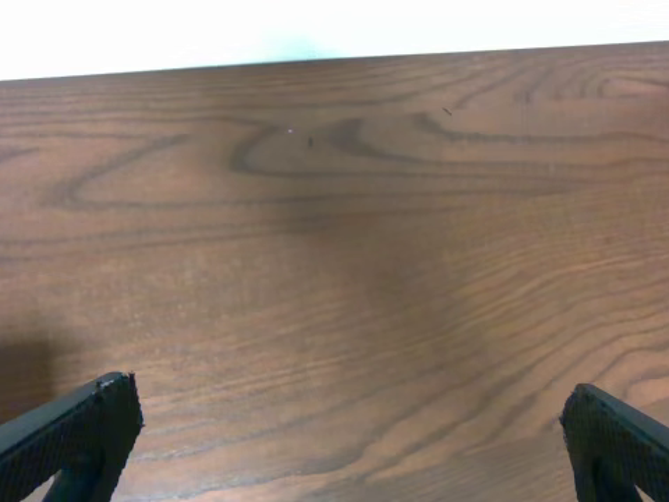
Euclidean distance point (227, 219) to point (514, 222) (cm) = 24.6
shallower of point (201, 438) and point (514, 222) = point (201, 438)
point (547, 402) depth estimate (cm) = 35.4
